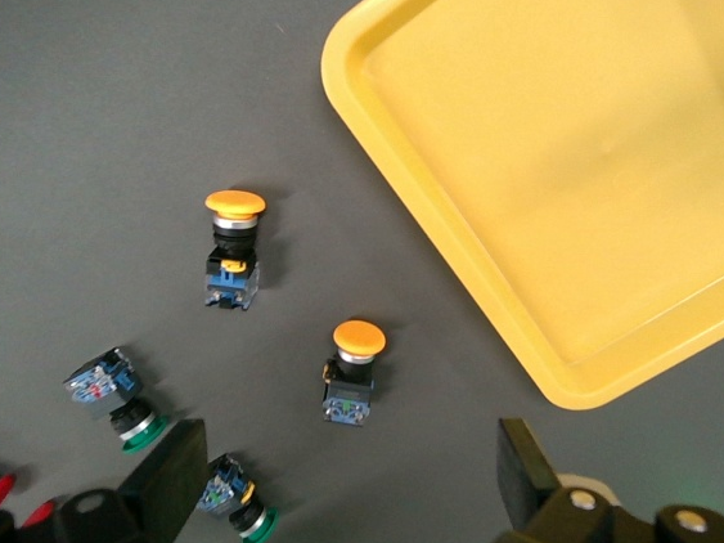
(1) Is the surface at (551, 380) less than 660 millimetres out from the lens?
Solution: yes
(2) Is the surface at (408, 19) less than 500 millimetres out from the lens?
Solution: yes
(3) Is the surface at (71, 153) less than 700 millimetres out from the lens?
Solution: yes
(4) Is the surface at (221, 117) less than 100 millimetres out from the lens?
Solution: no
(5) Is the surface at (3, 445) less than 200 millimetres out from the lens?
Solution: no
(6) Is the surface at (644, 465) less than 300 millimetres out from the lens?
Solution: no
